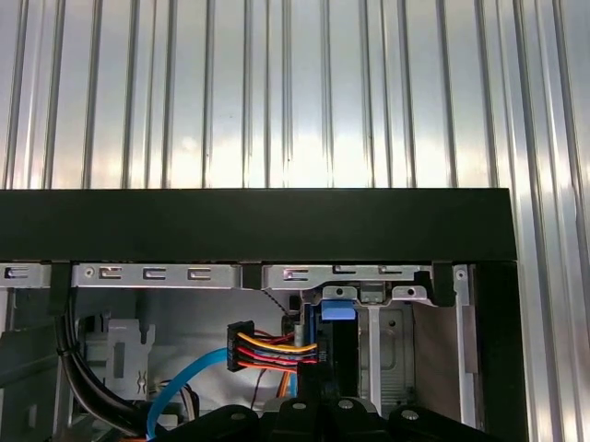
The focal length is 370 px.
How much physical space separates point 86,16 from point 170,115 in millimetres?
147

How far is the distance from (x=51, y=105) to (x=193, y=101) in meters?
0.149

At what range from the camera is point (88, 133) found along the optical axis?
0.369 metres

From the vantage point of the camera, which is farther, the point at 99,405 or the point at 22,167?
the point at 22,167

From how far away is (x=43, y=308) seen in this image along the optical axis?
0.680ft

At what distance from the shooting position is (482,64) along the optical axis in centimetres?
36.8

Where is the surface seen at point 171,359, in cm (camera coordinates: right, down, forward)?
(-11.4, 12.5, 33.7)

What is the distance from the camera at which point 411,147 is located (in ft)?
1.181

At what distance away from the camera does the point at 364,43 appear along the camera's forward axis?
373 millimetres

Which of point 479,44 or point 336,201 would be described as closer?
point 336,201

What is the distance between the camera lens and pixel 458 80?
1.203ft

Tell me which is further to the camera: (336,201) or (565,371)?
(565,371)

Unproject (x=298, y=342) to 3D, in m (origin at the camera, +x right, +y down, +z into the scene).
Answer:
(0.002, 0.062, 0.192)

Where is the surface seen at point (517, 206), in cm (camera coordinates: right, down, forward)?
(21.6, -1.8, 35.1)

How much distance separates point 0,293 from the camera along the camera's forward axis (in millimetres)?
184

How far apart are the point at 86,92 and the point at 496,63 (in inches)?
16.62

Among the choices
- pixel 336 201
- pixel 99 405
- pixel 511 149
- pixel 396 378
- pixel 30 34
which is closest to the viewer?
pixel 336 201

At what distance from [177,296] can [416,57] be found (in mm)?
337

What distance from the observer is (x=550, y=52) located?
14.44 inches

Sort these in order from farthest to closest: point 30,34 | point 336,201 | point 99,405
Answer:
point 30,34 → point 99,405 → point 336,201

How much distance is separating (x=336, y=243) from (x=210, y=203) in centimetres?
6.3

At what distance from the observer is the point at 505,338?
0.539 ft

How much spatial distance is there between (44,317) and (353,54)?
0.347 m
